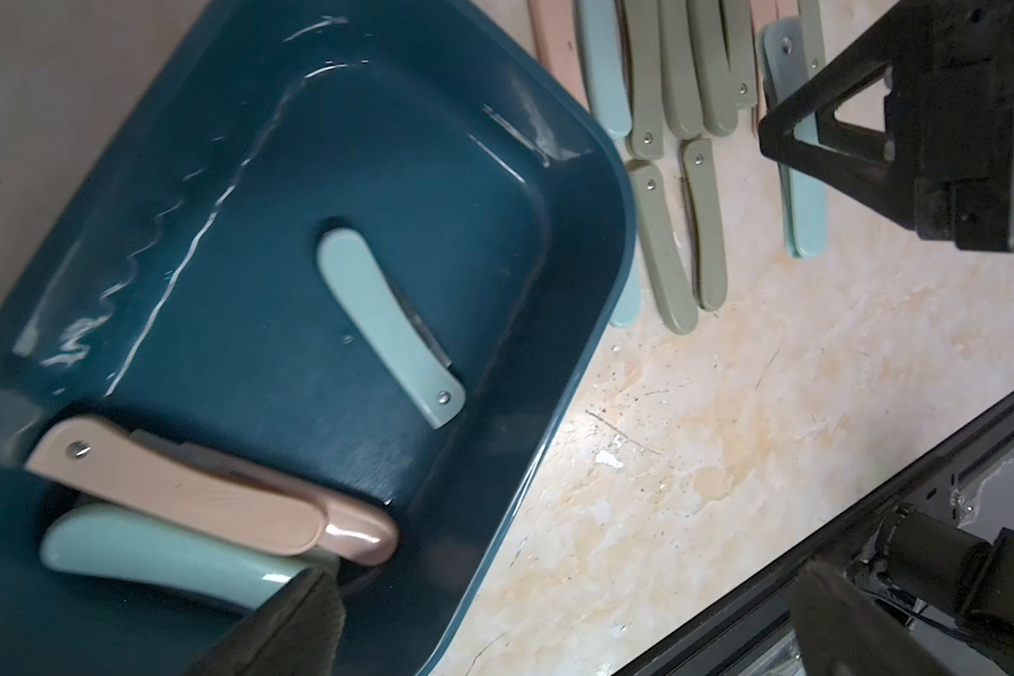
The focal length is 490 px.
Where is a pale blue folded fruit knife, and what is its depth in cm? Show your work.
Position in the image: (390, 326)
Endpoints: (325, 233), (453, 418)
Span in the image = √((453 - 325)² + (418 - 233)²) = 225 px
True span ≈ 9.7 cm
Depth = focal length · true span / span in the image = 490 · 9.7 / 225 = 21.1 cm
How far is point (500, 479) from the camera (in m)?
0.210
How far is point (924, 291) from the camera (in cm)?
43.8
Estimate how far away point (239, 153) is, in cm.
19.2
